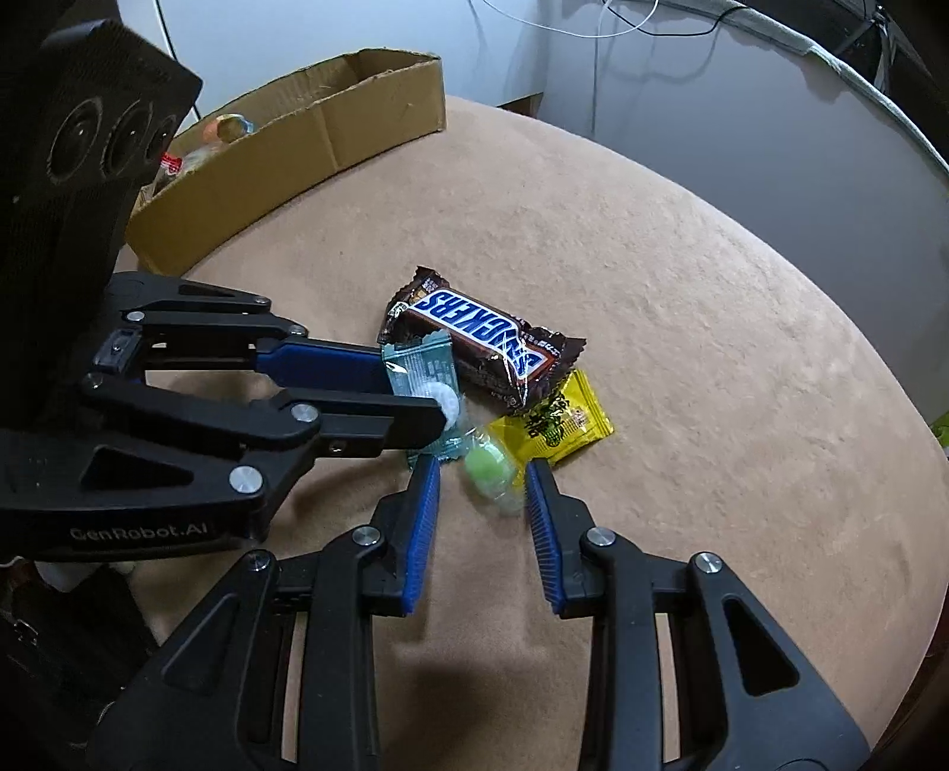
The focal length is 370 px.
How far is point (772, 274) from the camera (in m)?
0.170
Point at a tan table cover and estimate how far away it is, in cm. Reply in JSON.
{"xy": [766, 443], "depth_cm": 12.5}
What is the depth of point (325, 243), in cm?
18.4
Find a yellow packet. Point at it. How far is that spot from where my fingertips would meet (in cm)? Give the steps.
Where the fingertips would meet: at (480, 476), depth ≈ 12.9 cm
Yellow packet: at (568, 421), depth ≈ 12.3 cm
Ahead = object depth - fingertip depth = 12.3 - 12.9 = -0.6 cm
Right of the fingertips ≈ 3.0 cm
Down from the fingertips ≈ -2.1 cm
Distance = √(ahead² + right² + down²) = √((-0.6)² + 3.0² + (-2.1)²) = 3.7 cm
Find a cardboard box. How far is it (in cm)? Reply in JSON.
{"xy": [321, 118], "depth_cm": 17.4}
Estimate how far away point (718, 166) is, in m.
0.451
